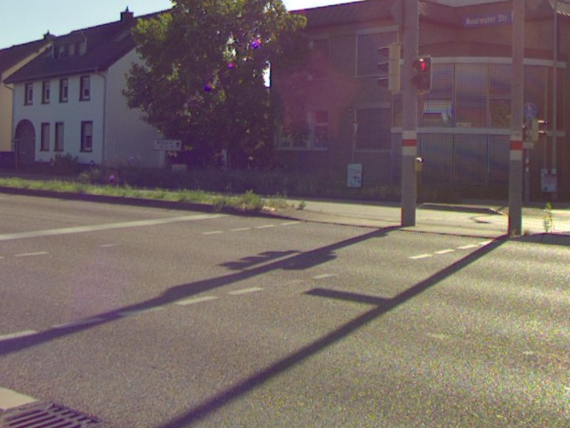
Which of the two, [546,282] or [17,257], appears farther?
[17,257]

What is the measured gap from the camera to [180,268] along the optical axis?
961cm

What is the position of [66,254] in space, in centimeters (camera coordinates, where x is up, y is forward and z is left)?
(-50, 1047, 273)

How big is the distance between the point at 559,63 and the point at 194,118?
58.5 ft

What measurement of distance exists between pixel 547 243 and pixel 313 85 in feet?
116

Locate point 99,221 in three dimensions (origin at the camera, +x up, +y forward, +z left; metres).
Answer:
(-0.15, 14.28, 3.17)

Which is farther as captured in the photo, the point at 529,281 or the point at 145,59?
the point at 145,59

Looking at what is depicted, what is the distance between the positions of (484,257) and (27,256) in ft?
18.5

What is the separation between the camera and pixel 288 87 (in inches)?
1686

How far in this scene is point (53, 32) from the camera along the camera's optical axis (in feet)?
229

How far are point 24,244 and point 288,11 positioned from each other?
3447 cm

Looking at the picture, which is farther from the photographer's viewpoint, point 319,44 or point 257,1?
point 319,44

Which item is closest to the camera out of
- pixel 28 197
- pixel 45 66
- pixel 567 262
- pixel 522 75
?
pixel 567 262

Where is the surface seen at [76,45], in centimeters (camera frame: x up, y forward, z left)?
(1092, 5579, 1409)

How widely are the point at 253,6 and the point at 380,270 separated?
34.0 m

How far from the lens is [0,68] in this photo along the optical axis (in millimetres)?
63650

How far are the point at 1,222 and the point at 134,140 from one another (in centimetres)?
3838

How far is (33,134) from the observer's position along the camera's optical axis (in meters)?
58.9

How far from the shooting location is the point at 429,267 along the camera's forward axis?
403 inches

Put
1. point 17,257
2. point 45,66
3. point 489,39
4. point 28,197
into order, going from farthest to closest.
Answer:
point 45,66
point 489,39
point 28,197
point 17,257

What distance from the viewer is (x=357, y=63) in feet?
148

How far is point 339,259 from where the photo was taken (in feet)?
34.9

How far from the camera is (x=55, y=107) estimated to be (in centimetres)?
5577
